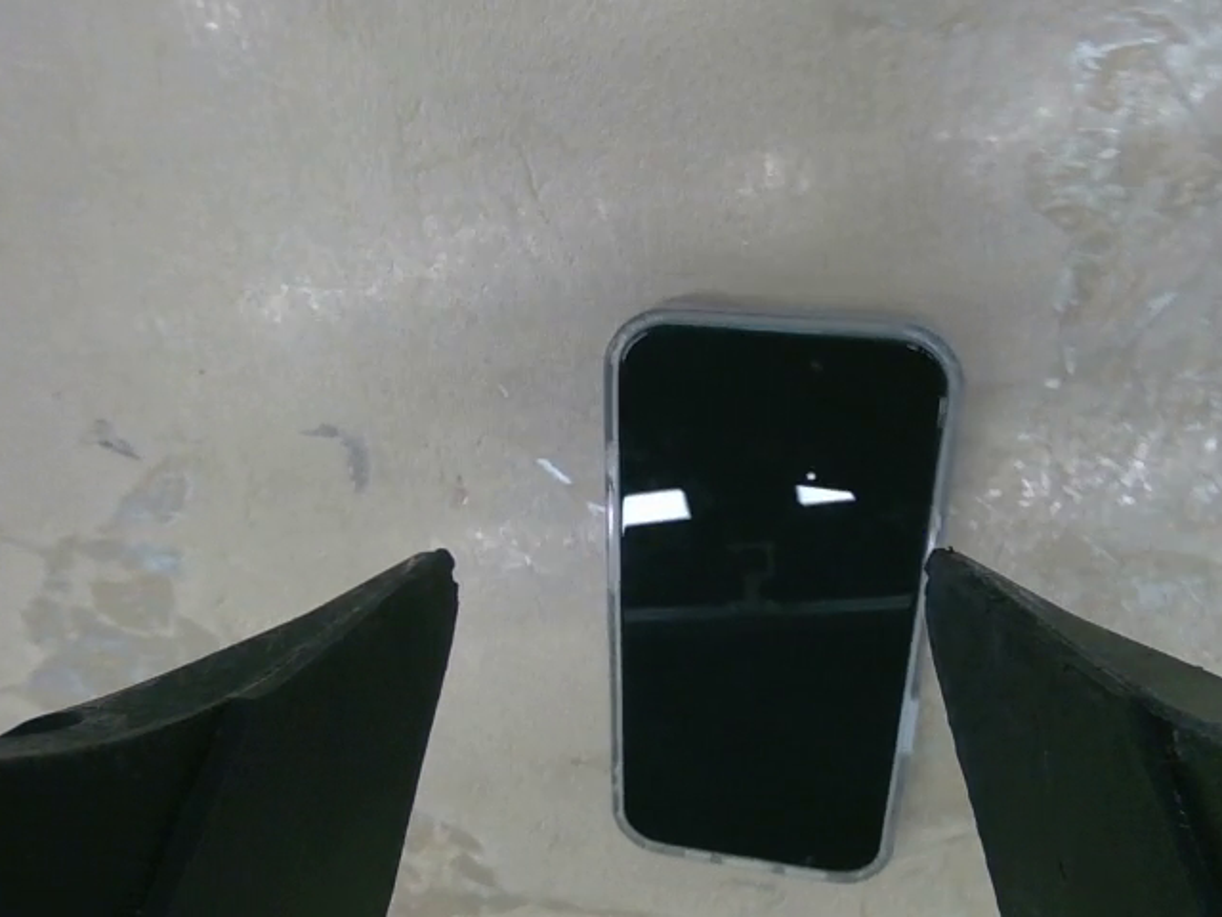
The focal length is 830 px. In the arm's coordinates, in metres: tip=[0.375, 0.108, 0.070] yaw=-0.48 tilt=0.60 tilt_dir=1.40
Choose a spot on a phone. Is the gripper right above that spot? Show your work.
Phone: pixel (776, 411)
Spot straight below the gripper: (724, 537)
Error right in the image ~ 0.012 m
Error up in the image ~ 0.030 m
Image right, in the arm's axes = (cos(yaw), sin(yaw)) = (cos(-0.48), sin(-0.48)) = (0.887, -0.462)
Image up, in the arm's axes = (-sin(yaw), cos(yaw)) = (0.462, 0.887)
Move = error right * image right + error up * image up = 0.012 * (0.887, -0.462) + 0.030 * (0.462, 0.887) = (0.025, 0.021) m
Target = tip + move = (0.375, 0.108) + (0.025, 0.021) = (0.400, 0.129) m
Length of the move = sqrt(0.025**2 + 0.021**2) = 0.033 m
Lined up (within 0.02 m)? 0.033 >= 0.02, so no
